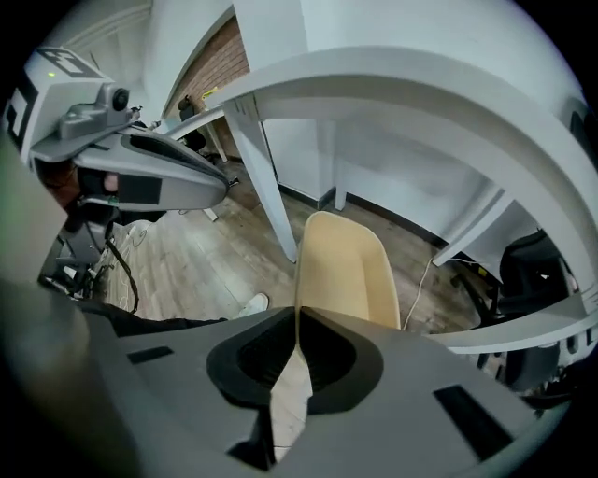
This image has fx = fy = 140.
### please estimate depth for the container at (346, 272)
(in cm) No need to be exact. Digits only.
18

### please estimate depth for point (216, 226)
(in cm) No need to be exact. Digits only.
108

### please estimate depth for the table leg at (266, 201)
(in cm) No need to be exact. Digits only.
43

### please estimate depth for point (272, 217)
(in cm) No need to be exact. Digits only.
51

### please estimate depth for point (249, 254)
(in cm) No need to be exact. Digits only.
88

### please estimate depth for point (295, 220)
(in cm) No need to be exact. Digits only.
99

